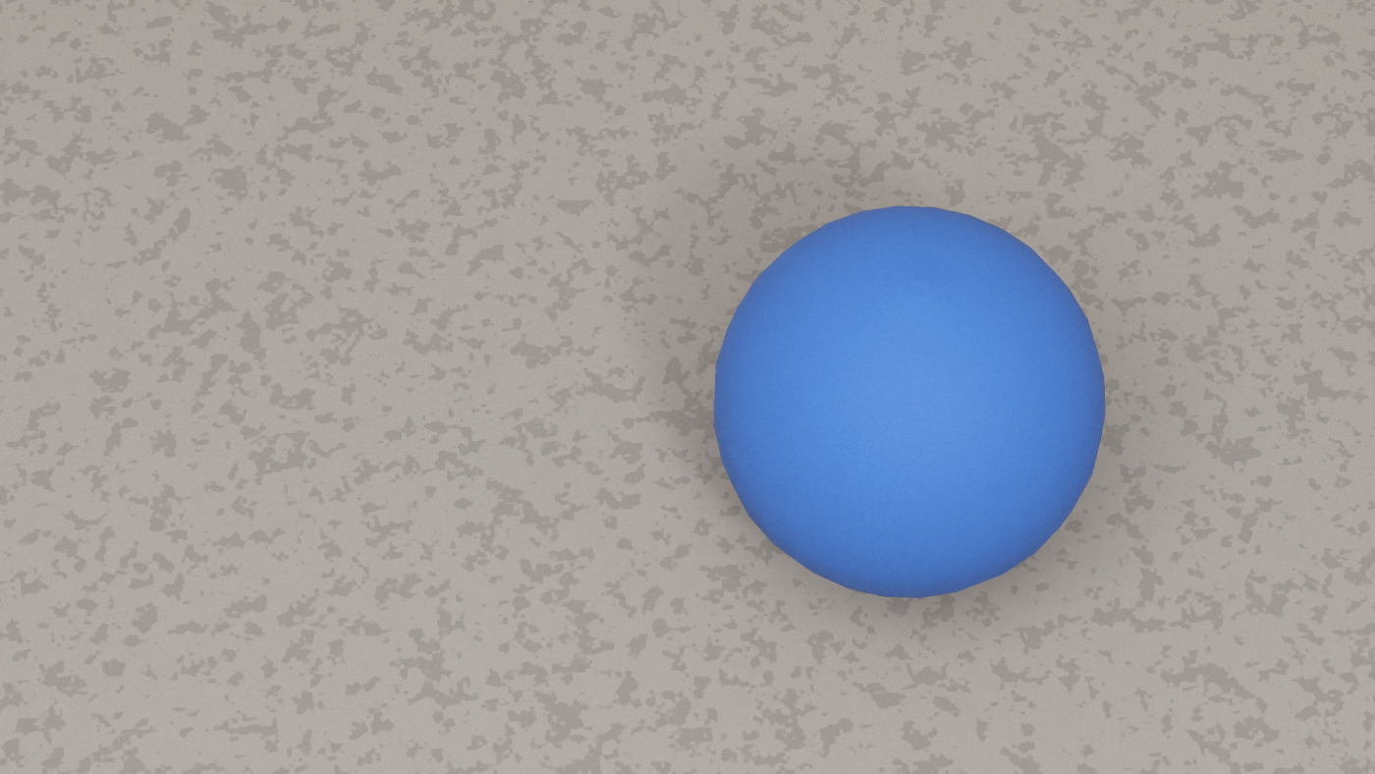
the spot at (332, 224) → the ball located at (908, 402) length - 12.2 centimeters.
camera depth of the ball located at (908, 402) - 51.5 centimeters.
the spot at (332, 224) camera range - 59.5 centimeters.
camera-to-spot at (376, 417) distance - 57.5 centimeters.
